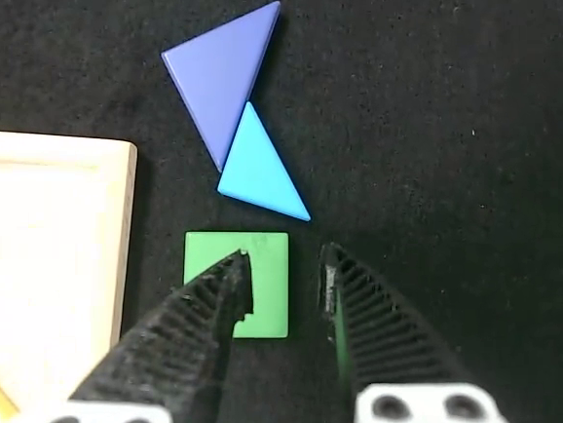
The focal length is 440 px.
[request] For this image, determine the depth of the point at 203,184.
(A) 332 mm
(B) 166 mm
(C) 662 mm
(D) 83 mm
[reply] B
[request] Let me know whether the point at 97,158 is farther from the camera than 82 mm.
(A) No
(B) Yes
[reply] B
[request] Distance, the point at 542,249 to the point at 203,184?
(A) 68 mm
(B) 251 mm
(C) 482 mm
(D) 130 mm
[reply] D
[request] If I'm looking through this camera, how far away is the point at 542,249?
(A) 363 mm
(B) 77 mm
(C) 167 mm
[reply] C
